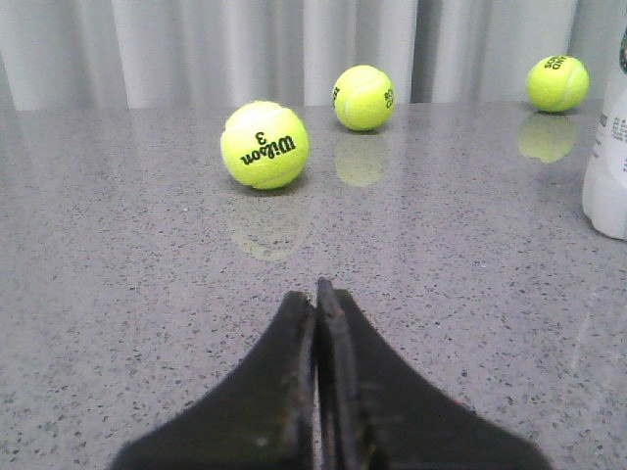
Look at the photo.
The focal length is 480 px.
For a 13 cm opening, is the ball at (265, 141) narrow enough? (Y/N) Y.
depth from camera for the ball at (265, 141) The camera is 34.6 cm from the ball at (265, 141).
